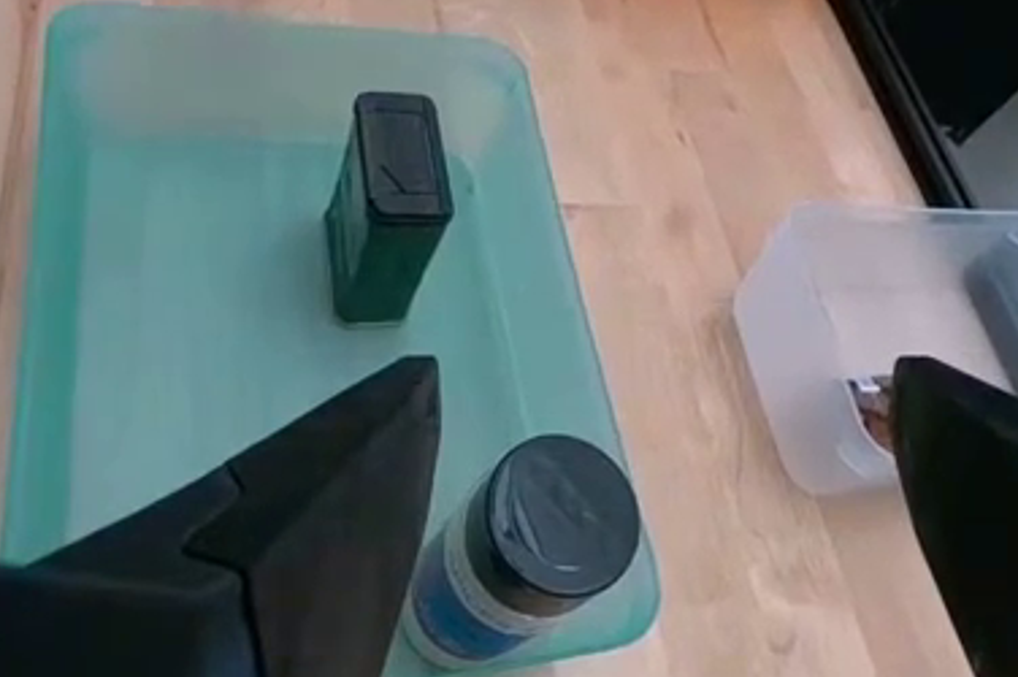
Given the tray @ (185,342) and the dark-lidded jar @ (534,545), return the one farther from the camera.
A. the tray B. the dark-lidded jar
A.
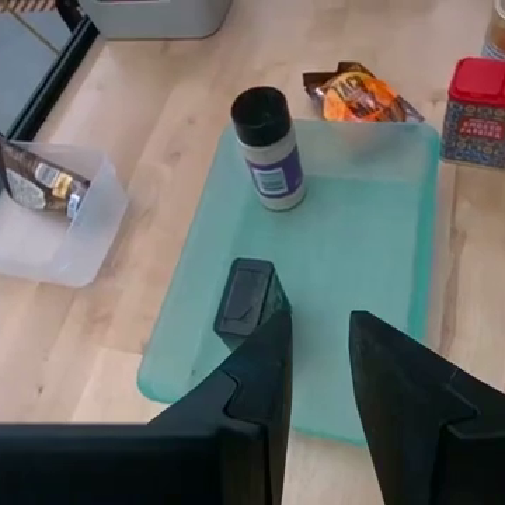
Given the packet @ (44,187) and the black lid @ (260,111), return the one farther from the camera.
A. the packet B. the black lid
A.
